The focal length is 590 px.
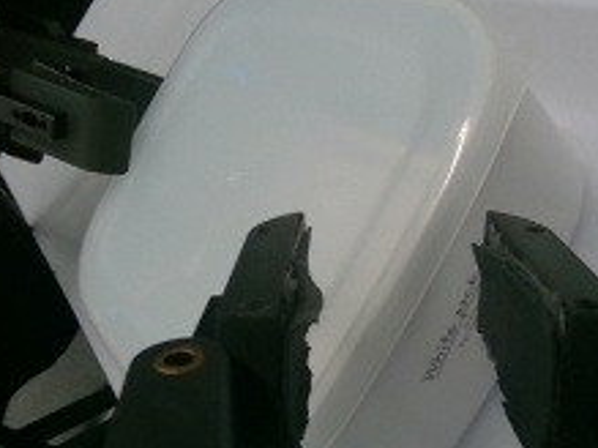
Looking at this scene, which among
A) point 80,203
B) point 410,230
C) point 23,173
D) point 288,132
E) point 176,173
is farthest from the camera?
point 23,173

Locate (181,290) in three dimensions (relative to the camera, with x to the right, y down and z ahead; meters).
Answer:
(-0.028, 0.016, 0.145)

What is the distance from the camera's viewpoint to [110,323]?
0.547ft

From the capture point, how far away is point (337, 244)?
0.380ft

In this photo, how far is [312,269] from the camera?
113 millimetres

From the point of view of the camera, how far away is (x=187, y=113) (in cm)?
18.0

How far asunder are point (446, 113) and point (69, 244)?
0.300 meters

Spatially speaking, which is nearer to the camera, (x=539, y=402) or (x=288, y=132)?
(x=539, y=402)

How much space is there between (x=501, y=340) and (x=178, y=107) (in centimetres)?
12.9

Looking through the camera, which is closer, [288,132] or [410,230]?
[410,230]

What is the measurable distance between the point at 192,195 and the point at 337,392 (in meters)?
0.074

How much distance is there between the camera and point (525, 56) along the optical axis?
0.181 metres

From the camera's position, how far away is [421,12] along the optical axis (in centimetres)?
12.5

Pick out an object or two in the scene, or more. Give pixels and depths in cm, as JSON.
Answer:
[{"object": "box", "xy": [315, 162], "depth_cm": 13.3}]

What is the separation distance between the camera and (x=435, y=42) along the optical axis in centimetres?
12.0

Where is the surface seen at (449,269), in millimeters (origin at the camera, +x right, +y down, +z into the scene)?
(27, 8, 106)

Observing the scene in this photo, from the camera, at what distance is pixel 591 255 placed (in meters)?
0.147

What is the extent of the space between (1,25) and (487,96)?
0.677 feet
